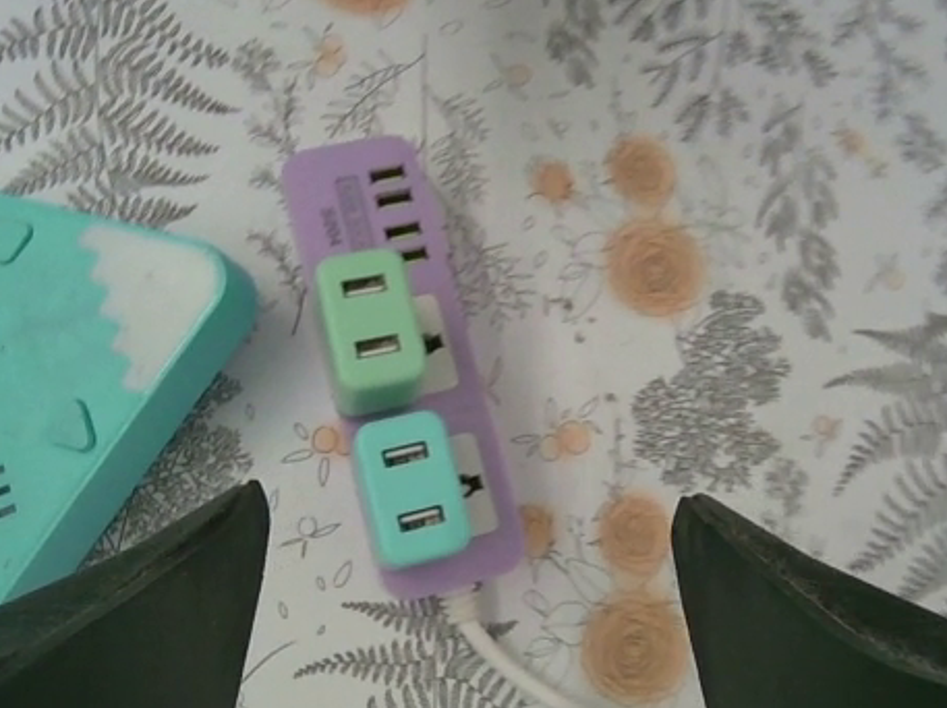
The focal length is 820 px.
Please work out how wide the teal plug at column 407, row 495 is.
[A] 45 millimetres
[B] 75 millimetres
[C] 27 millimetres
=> C
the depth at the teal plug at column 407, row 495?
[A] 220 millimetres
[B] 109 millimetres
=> A
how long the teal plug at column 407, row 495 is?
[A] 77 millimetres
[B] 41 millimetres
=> B
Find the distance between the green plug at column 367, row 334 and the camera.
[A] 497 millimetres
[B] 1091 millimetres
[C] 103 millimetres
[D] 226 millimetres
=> D
